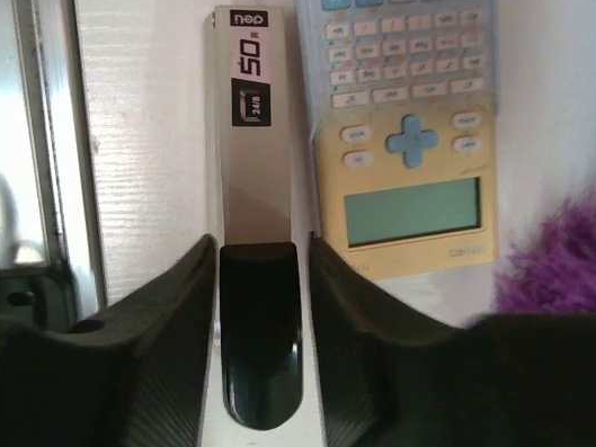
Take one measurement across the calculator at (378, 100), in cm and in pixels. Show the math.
True size ≈ 7.8 cm
Edge pixels: (308, 102), (496, 99)
Size in the image = √((496 - 308)² + (102 - 99)²) = 188 px
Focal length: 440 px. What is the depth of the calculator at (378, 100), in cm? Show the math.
Distance = focal length · true size / size in the image = 440 · 7.8 / 188 = 18.3 cm
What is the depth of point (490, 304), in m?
0.213
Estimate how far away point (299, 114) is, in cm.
18.7
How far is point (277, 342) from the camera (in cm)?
14.1
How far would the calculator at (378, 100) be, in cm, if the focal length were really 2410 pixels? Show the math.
Distance = focal length · true size / size in the image = 2410 · 7.8 / 188 = 100.0 cm
